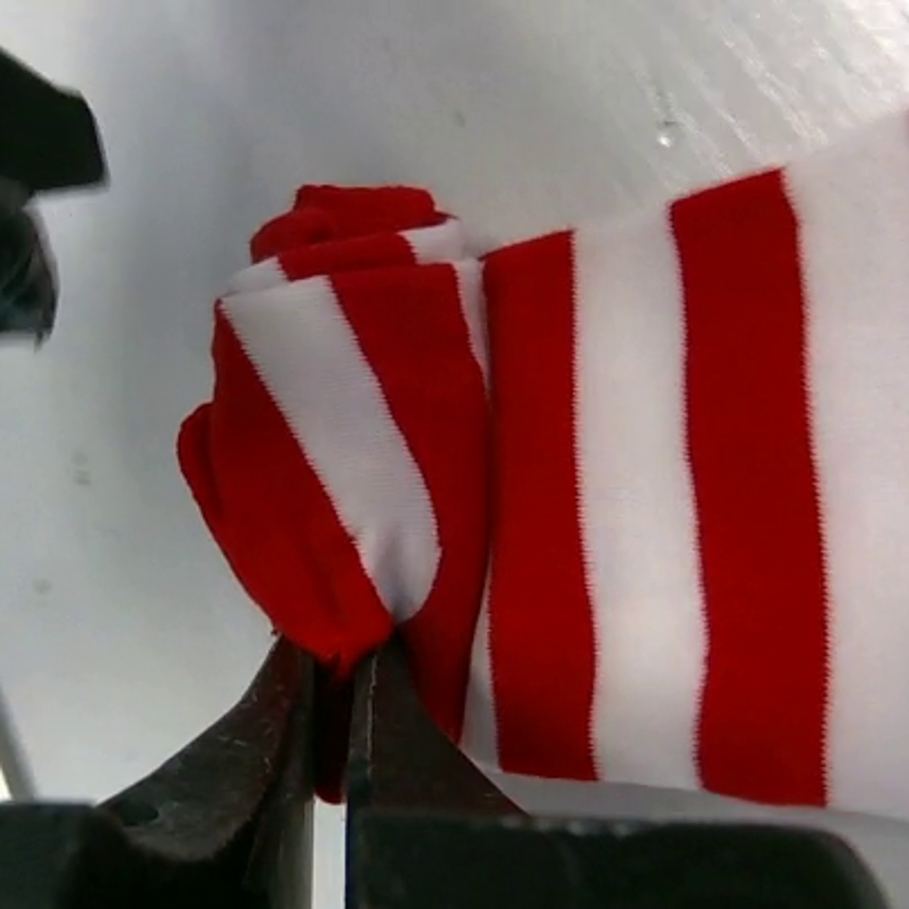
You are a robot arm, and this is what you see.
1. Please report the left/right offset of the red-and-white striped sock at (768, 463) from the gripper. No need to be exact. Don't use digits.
Right five centimetres
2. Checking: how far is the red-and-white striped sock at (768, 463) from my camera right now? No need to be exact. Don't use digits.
Eleven centimetres
